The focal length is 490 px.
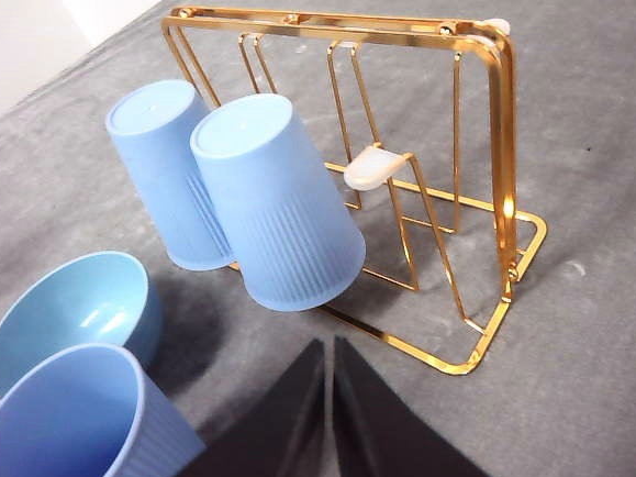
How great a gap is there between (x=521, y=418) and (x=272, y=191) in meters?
0.175

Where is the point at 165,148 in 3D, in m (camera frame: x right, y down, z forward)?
(-0.087, -0.051, 0.286)

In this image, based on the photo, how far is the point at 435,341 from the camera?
30.2 cm

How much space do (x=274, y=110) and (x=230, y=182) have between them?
0.044 m

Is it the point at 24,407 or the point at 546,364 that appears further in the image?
the point at 546,364

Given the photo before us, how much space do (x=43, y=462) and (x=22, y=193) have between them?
1.423 feet

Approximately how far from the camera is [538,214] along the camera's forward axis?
0.340 meters

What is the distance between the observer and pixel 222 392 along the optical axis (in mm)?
326

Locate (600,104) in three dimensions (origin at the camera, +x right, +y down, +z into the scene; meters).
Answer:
(0.224, -0.106, 0.390)

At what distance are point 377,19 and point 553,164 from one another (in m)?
0.208

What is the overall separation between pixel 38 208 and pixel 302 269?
413 mm

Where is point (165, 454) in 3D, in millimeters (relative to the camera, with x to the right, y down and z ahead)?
(-67, 95, 221)

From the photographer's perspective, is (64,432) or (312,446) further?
(64,432)

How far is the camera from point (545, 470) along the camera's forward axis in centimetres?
24.0

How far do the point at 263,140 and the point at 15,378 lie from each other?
0.806ft

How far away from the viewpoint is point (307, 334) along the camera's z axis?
33.5 centimetres

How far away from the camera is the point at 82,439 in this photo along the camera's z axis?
26.8 cm

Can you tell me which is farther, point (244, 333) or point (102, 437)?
point (244, 333)

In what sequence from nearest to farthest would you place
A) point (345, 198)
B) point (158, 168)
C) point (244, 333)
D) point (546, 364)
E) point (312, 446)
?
point (312, 446) < point (546, 364) < point (158, 168) < point (244, 333) < point (345, 198)

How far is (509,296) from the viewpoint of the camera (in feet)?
0.982

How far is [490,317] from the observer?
0.301 m

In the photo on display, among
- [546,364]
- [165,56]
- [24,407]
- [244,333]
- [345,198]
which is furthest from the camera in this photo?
[165,56]

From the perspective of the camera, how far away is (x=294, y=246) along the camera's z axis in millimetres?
271
